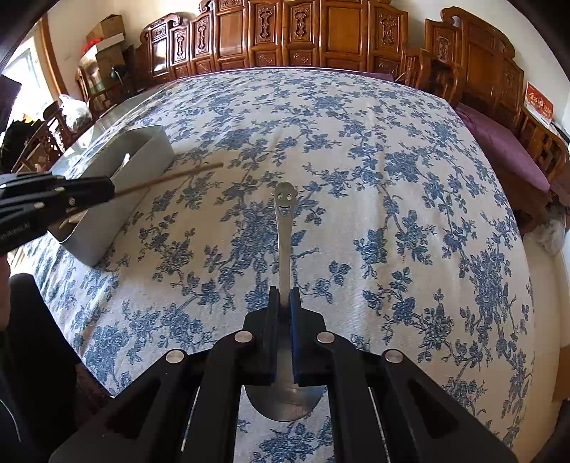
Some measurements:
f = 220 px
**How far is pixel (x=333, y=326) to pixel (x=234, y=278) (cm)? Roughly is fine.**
Approx. 8 cm.

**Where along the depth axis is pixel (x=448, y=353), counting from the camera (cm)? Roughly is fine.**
Approx. 12 cm.

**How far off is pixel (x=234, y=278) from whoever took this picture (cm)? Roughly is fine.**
Approx. 17 cm.

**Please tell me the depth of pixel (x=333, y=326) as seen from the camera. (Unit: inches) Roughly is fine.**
Approx. 6 in.

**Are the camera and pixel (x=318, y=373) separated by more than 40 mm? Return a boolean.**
True

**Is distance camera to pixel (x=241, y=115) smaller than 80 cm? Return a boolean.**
True

